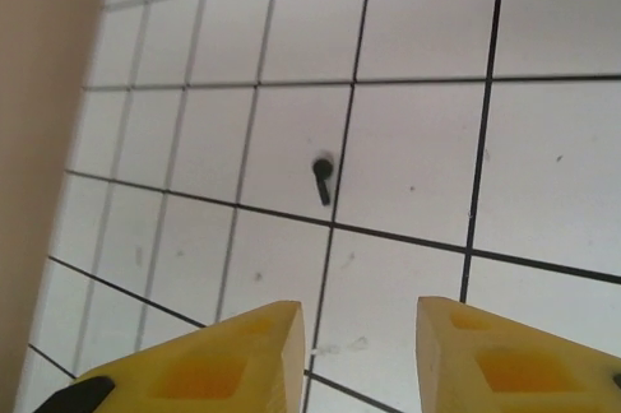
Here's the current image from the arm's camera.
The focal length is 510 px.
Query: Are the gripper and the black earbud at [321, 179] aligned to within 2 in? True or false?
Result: false
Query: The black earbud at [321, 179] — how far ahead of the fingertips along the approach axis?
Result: 23.2 cm
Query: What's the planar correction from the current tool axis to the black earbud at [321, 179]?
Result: left by 2.2 cm and down by 10.8 cm
